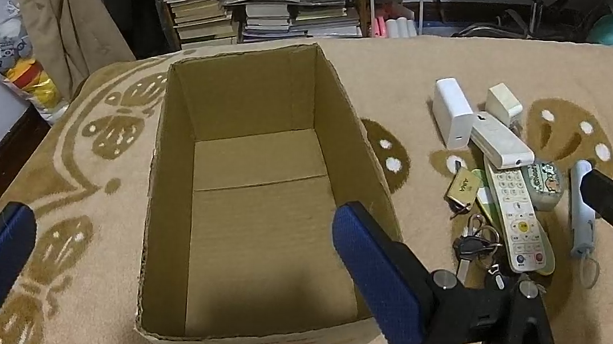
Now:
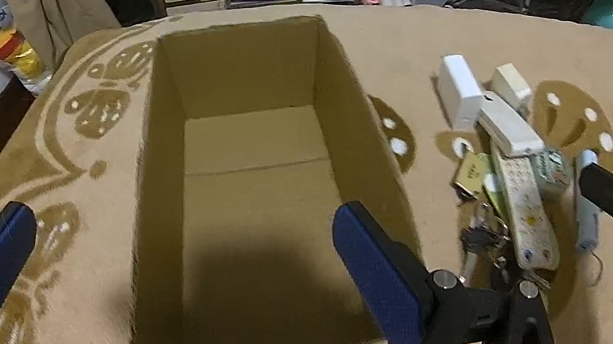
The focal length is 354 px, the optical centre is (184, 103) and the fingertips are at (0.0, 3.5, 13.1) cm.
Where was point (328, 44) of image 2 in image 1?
[324, 70]
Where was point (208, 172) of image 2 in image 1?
[215, 188]
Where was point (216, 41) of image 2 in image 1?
[224, 69]
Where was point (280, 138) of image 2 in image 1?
[283, 158]
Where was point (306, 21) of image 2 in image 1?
[305, 49]
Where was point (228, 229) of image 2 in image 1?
[233, 239]
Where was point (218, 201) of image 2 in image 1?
[224, 214]
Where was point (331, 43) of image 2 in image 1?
[327, 68]
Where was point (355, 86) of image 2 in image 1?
[347, 106]
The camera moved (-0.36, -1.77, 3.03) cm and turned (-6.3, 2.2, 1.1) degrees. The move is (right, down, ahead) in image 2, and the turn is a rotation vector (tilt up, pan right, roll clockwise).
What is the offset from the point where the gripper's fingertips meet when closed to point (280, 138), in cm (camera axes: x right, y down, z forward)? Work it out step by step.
Same point in image 1: (283, 158)
Lens distortion: small
Without the rotation = (283, 158) rotated by (6.3, -2.2, -1.1) degrees = (268, 117)
Shift in y = 117 - 138 = -21 px
Pixels from centre = 117 - 103 = 14 px
Depth = (focal length * move down - pixels from centre * move ahead) / shift = (354 * (-1.77) - 14 * 3.03) / (-21) = (-626.58 - 42.42) / (-21) = -669 / (-21) = 31.9 cm
Right of the camera: about 9.0 cm
Down from the camera: about 3.3 cm
From the fingertips = (right, down, depth) - fingertips = (9.0, 3.3, 31.9) - (0.0, 3.5, 13.1) = (9.0, -0.2, 18.8) cm
Between the fingers? no
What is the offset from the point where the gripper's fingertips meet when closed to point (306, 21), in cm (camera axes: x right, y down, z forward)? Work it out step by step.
Same point in image 1: (305, 49)
Lens distortion: too large to triangulate
Depth: about 27.4 cm
Right of the camera: about 10.1 cm
Down from the camera: about -6.7 cm
From the fingertips = (right, down, depth) - fingertips = (10.1, -6.7, 27.4) - (0.0, 3.5, 13.1) = (10.1, -10.2, 14.3) cm
Between the fingers? no
